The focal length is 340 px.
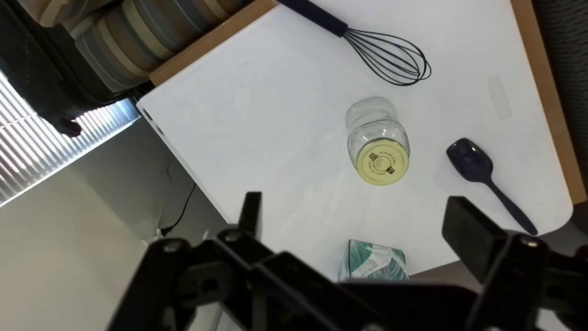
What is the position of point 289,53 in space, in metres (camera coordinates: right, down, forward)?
(-0.008, -0.190, 0.563)

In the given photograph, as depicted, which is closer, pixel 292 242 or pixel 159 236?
pixel 292 242

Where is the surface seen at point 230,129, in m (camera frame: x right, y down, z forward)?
(-0.122, -0.072, 0.645)

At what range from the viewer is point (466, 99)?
557 millimetres

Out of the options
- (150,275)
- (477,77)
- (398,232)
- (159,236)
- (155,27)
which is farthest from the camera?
(159,236)

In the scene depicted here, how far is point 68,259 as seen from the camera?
85.9 cm

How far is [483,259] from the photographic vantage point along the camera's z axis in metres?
0.13

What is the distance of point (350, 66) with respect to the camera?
559 millimetres

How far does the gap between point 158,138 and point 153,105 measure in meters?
0.66

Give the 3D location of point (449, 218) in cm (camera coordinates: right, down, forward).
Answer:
(7.2, 2.4, 15.7)

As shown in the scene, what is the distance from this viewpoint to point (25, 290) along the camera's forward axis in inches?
30.01

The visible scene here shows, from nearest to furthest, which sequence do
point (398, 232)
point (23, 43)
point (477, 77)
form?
point (477, 77)
point (398, 232)
point (23, 43)

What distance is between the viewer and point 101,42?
0.66 meters

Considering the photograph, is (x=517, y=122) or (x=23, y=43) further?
(x=23, y=43)

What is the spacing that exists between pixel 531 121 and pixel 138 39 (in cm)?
71.4

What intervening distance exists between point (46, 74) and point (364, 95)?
85.8cm

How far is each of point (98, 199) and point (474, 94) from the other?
3.235 ft

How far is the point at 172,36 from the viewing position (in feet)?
2.08

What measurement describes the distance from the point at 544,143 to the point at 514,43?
0.18 meters

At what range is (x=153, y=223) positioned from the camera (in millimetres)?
1108

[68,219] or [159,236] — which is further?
[159,236]

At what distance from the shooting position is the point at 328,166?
0.65 metres

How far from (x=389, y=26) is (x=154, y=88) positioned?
0.47 m
